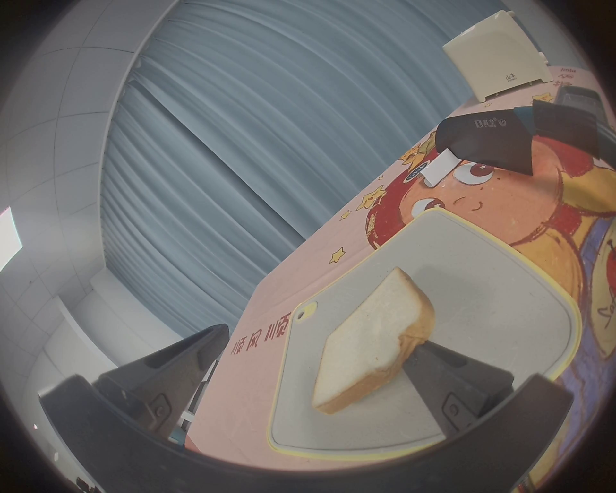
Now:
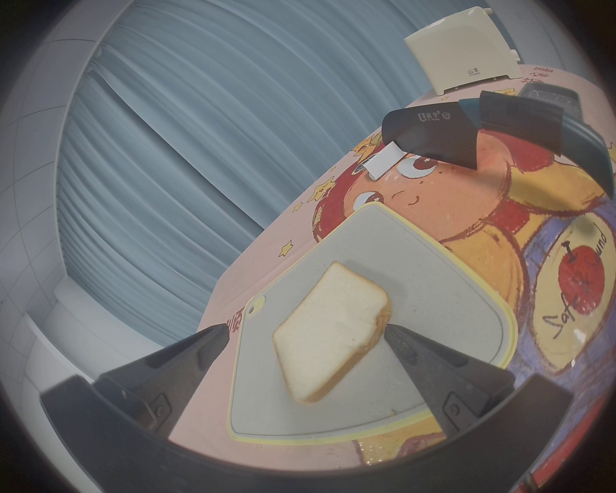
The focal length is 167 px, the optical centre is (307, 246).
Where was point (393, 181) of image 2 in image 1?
[452, 188]
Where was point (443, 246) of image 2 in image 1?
[514, 249]
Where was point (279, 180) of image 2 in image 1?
[321, 191]
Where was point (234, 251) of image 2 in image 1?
[273, 258]
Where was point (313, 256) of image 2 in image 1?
[372, 262]
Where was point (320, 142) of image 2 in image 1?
[361, 153]
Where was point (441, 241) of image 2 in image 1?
[511, 244]
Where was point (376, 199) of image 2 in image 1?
[437, 206]
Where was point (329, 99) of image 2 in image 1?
[369, 110]
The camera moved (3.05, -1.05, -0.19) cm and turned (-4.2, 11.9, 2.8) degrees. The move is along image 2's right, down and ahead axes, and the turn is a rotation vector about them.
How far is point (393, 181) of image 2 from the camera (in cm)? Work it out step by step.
In image 1: (452, 188)
Lens distortion: too large to triangulate
Depth by eye ~ 18.7 cm
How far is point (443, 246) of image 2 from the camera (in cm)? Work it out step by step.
In image 1: (514, 249)
Lens distortion: too large to triangulate
Depth by eye ~ 9.5 cm
